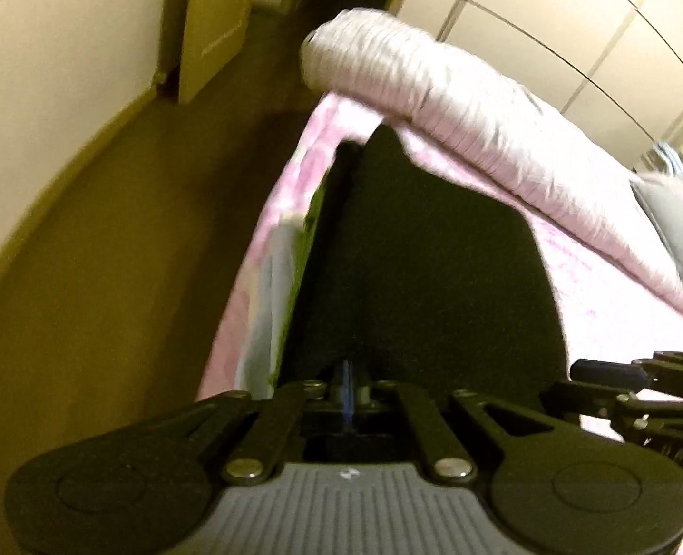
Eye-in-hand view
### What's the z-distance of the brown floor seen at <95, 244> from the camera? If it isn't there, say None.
87.3 cm

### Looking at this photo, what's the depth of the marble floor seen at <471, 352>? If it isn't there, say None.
None

